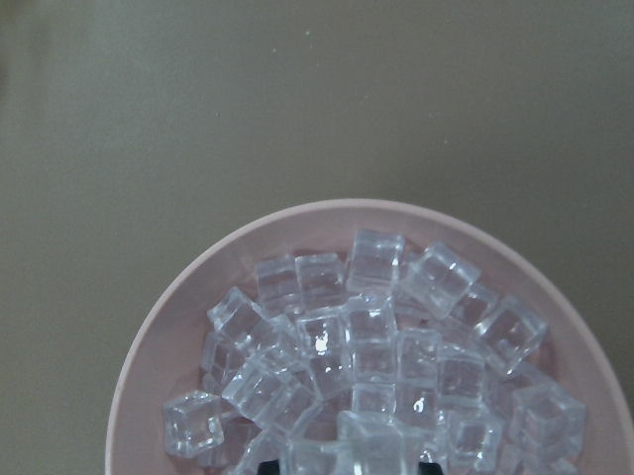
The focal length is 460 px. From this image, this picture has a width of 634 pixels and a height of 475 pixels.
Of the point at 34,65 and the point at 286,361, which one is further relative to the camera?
the point at 34,65

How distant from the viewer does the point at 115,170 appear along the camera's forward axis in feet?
1.070

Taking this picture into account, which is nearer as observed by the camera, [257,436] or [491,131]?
[257,436]

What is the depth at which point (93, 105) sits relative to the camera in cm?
33.9

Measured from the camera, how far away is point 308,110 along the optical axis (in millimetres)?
302

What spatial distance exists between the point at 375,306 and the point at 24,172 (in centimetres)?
29.0

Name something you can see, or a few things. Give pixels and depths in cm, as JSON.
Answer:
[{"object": "ice", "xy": [367, 345], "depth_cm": 21.3}]

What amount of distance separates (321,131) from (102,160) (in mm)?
160

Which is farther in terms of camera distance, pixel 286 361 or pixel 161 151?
pixel 161 151

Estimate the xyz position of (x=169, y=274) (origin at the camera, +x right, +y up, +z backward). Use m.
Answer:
(-0.097, -0.023, -0.305)

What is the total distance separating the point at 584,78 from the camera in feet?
0.878

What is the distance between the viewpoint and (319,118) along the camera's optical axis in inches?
11.80

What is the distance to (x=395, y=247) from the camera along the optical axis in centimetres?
20.3

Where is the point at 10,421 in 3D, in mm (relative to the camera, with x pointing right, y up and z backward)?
(-209, -124, -312)

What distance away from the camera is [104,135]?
333 mm

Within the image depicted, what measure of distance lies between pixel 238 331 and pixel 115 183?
0.558ft

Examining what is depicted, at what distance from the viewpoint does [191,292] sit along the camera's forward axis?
0.662 ft

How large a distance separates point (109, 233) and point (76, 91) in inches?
4.54
